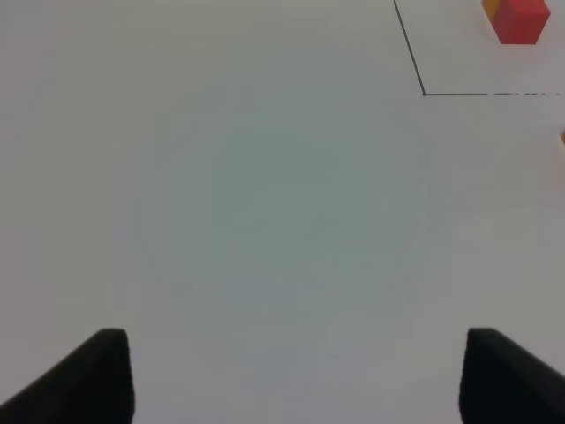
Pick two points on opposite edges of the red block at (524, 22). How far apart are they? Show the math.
True size ≈ 5.4 cm
Edge pixels: (493, 22), (546, 22)
Apparent size = 546 - 493 = 53 px
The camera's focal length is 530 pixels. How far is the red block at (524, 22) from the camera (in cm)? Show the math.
Distance from the camera = focal length · true size / apparent size = 530 · 5.4 / 53 = 54.0 cm
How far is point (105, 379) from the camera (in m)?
0.110
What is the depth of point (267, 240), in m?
0.412
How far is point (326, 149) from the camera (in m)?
0.474
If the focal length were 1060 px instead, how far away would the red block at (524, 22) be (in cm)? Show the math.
Distance from the camera = focal length · true size / apparent size = 1060 · 5.4 / 53 = 108.0 cm
